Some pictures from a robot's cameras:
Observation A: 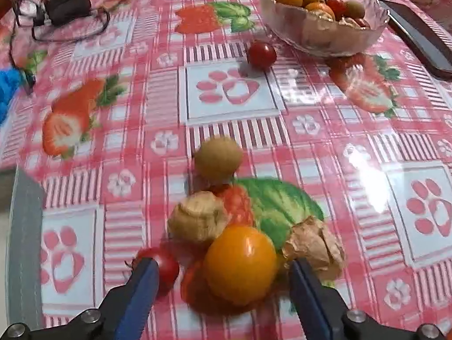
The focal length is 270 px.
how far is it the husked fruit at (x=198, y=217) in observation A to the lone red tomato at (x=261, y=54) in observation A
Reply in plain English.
Close to 14.1 centimetres.
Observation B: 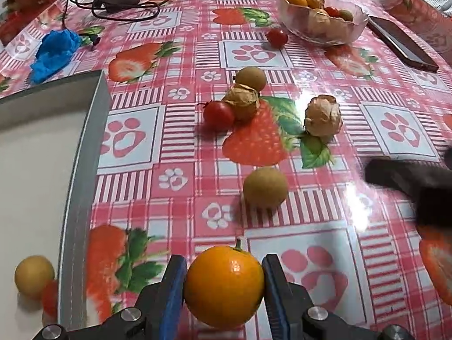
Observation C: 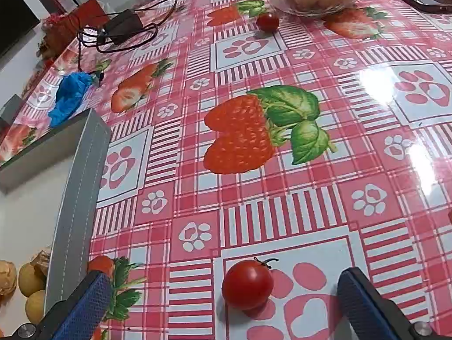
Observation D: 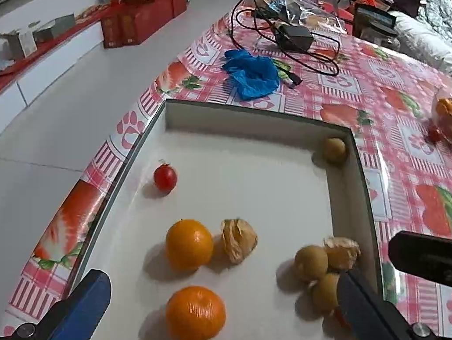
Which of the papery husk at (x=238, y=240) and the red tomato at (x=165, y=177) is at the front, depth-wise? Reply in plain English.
Looks like the papery husk.
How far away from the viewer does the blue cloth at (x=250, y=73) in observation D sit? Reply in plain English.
Its depth is about 37.4 centimetres.
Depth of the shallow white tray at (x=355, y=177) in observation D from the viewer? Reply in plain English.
Roughly 23.4 centimetres from the viewpoint.
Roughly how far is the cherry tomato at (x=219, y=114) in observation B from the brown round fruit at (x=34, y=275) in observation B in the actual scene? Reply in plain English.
Roughly 16.4 centimetres.
